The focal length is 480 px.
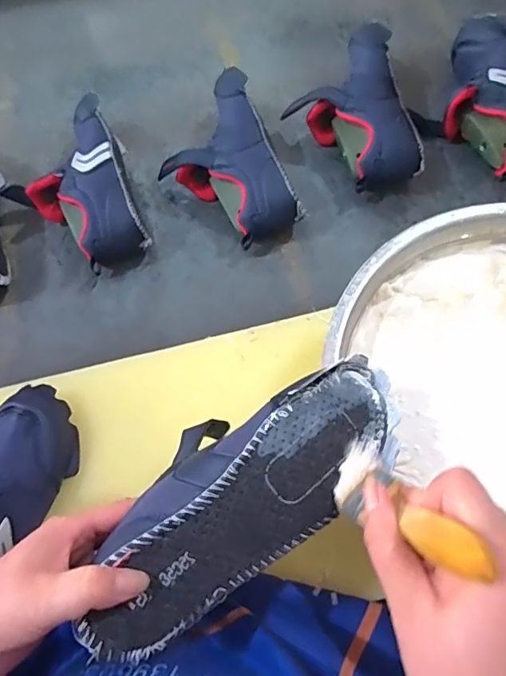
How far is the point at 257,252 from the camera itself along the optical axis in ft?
1.97

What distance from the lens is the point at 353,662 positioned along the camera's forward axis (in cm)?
37.1

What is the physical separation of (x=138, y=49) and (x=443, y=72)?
477mm

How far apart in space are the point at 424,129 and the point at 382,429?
0.50 meters

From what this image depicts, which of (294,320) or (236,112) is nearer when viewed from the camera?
(294,320)

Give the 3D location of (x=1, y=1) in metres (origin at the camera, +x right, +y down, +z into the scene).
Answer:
(-0.438, -0.584, 0.844)

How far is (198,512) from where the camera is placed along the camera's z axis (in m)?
0.30

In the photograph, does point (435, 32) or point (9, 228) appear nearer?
point (9, 228)

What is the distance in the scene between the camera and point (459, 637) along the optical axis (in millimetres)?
199

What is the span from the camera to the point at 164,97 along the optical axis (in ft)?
2.40

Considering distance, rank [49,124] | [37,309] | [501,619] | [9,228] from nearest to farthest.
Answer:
[501,619], [37,309], [9,228], [49,124]

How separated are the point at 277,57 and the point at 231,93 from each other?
0.20 metres

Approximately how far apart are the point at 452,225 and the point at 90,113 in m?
0.46

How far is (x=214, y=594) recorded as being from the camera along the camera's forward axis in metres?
0.29

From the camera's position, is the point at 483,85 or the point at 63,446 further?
the point at 483,85

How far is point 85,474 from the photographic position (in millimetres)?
452

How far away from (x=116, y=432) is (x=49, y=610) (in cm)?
22.0

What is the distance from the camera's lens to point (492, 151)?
612 mm

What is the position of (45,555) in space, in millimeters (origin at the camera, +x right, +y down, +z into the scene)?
(-125, 131, 292)

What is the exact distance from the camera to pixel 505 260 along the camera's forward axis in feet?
1.48

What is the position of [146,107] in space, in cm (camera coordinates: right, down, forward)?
(-15.9, -34.4, 72.4)

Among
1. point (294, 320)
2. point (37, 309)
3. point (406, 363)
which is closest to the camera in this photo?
point (406, 363)

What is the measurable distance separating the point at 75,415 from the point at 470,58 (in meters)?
0.69
